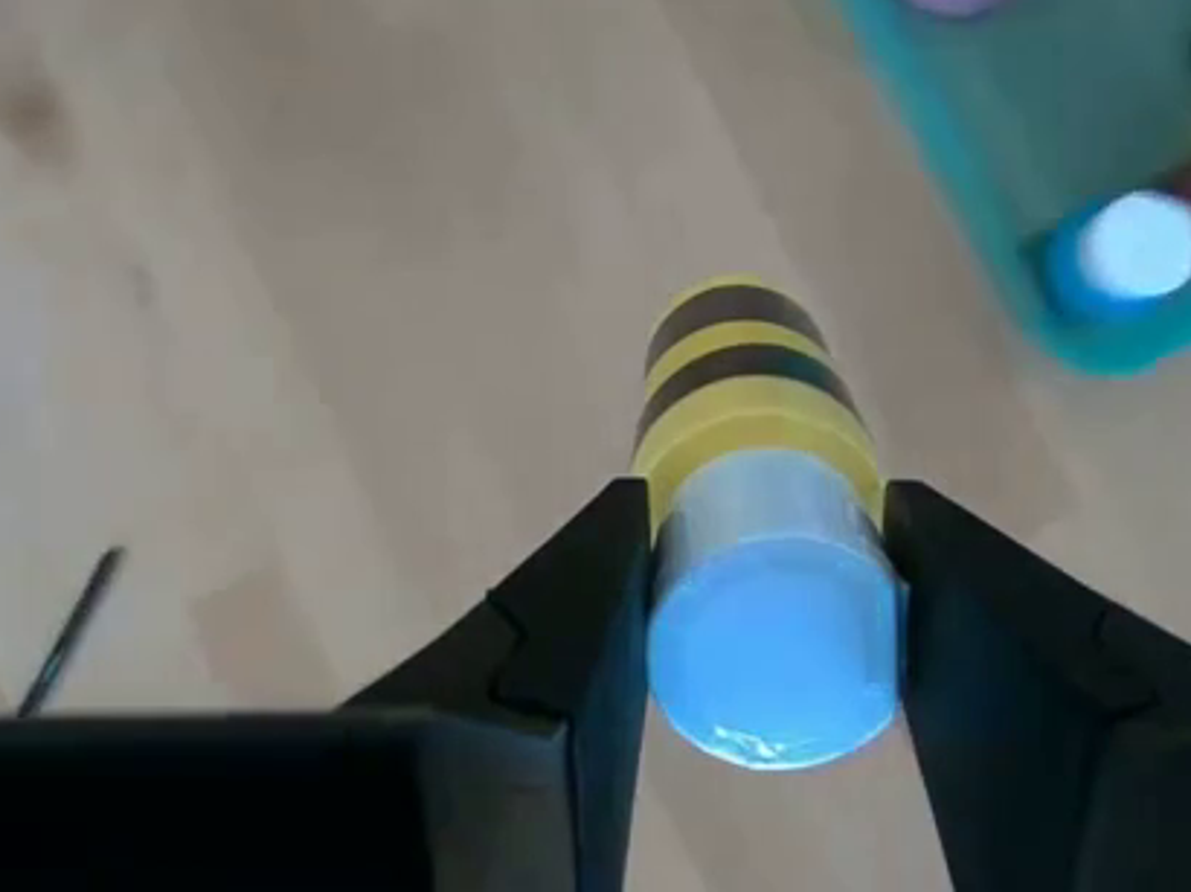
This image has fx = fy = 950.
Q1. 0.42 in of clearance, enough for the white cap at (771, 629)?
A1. no

